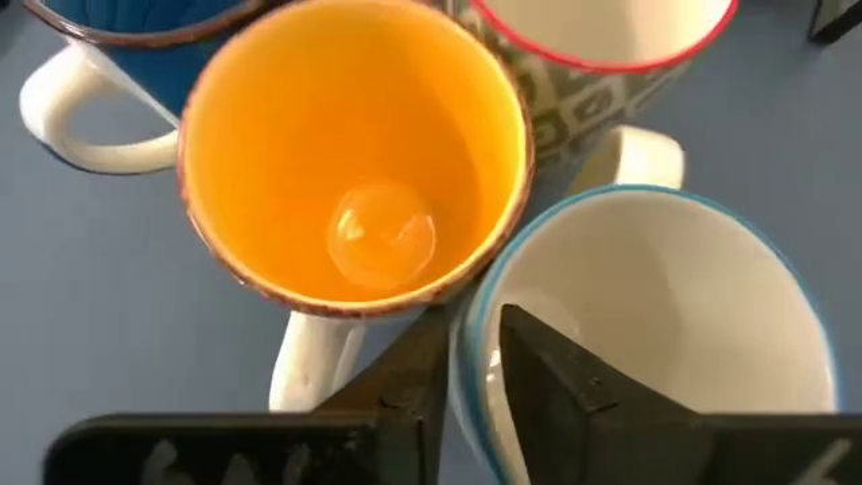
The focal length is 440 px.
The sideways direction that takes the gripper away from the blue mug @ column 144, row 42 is right.
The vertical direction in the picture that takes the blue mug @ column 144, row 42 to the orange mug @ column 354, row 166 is down.
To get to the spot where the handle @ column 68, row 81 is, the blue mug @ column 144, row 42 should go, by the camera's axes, 3.5 centimeters left, 0.3 centimeters down and 1.8 centimeters forward.
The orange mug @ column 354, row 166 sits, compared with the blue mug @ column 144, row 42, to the right in the photo.
